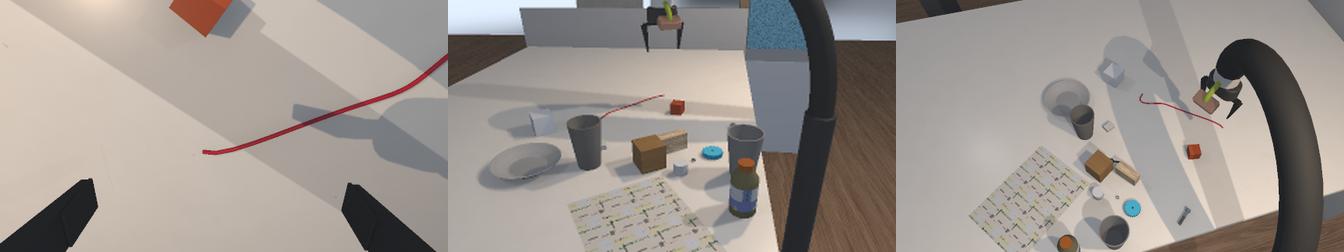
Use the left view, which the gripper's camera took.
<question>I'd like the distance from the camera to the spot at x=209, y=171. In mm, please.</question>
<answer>311 mm</answer>
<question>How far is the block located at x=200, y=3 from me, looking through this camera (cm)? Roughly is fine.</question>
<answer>21 cm</answer>
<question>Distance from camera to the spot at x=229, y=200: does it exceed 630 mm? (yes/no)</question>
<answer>no</answer>
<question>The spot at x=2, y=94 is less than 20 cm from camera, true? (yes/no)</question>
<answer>no</answer>
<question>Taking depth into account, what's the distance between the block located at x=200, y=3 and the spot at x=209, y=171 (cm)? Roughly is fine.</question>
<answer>18 cm</answer>
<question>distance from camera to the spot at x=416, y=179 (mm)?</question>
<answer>310 mm</answer>
